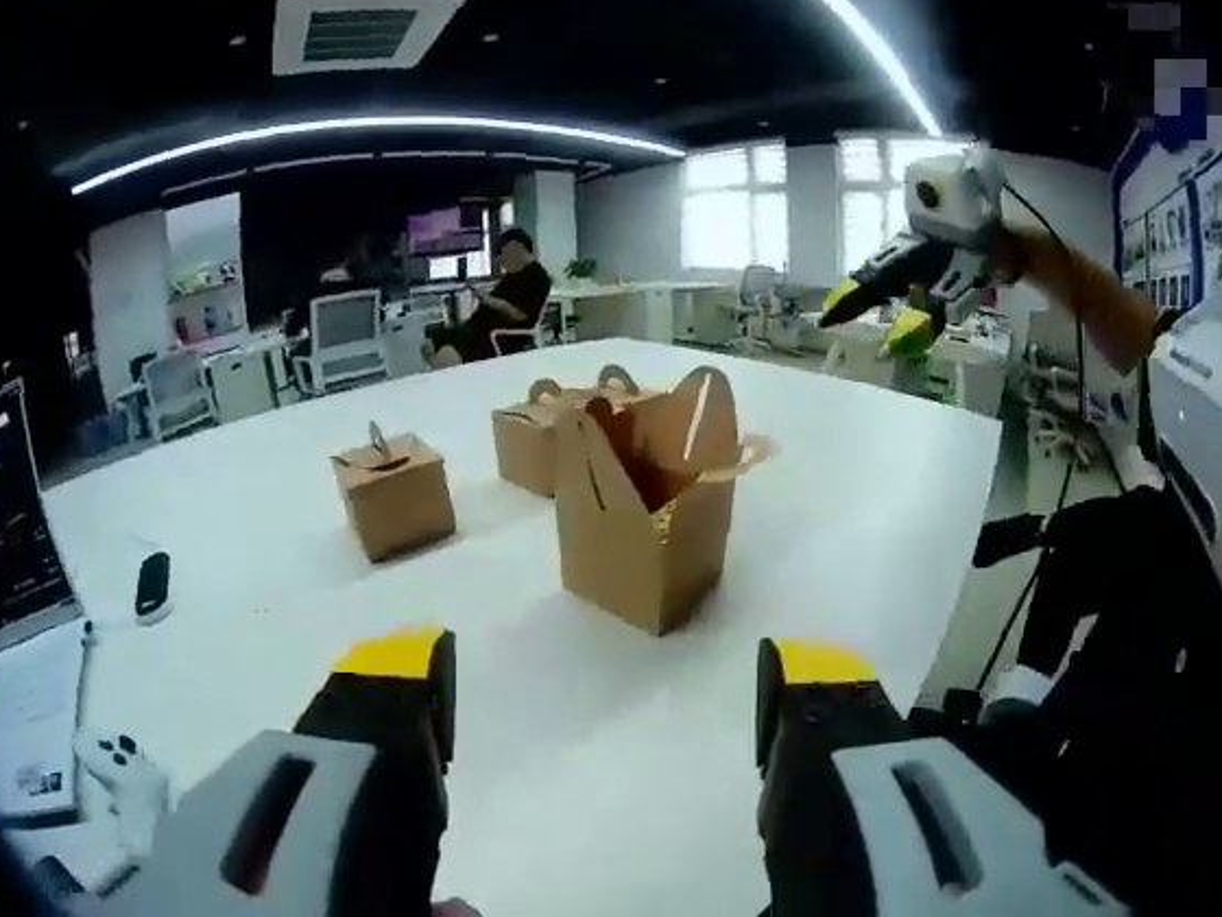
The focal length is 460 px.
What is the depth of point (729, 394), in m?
0.354
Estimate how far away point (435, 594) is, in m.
0.351
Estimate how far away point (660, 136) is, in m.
4.487
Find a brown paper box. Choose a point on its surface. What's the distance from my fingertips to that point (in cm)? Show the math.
Where the fingertips would meet: at (584, 606), depth ≈ 12.4 cm
Brown paper box: at (524, 426), depth ≈ 49.6 cm
Forward = object depth - fingertip depth = 49.6 - 12.4 = 37.2 cm
Right of the fingertips ≈ -7.2 cm
Down from the fingertips ≈ -5.2 cm
Distance = √(forward² + right² + down²) = √(37.2² + (-7.2)² + (-5.2)²) = 38.2 cm
